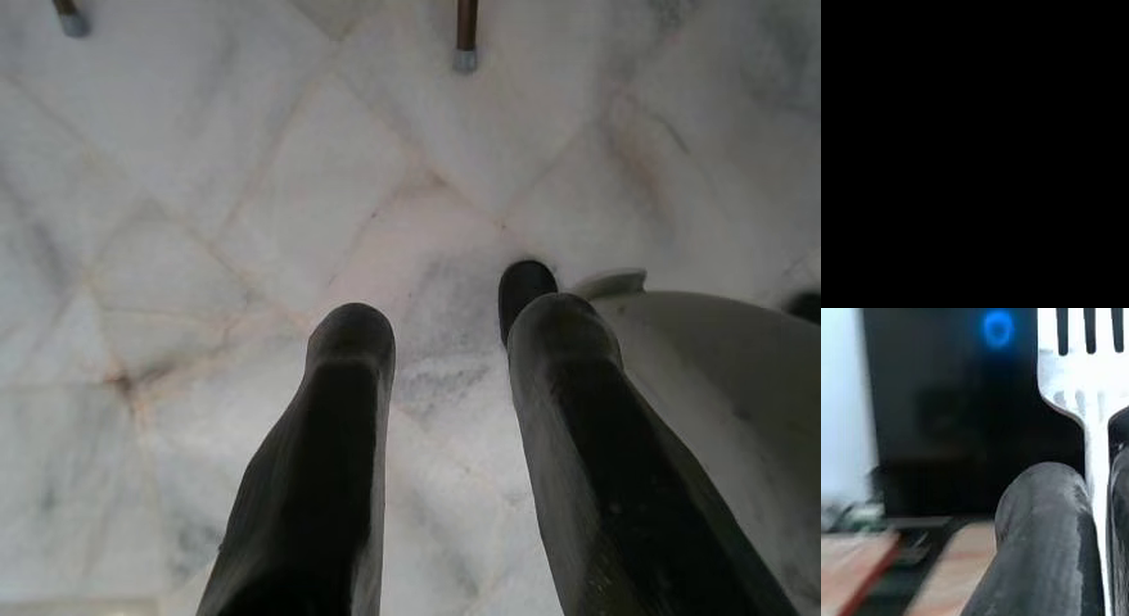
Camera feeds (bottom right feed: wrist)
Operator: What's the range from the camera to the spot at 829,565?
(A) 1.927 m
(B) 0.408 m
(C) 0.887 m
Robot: C
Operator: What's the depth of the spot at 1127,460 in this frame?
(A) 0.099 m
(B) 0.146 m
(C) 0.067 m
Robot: A
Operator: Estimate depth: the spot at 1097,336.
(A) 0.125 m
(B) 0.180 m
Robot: A
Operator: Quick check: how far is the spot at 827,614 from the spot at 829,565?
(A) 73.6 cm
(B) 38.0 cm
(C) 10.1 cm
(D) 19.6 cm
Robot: D
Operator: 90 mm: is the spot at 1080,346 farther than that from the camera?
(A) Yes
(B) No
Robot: A
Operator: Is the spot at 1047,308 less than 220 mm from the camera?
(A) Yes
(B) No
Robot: A
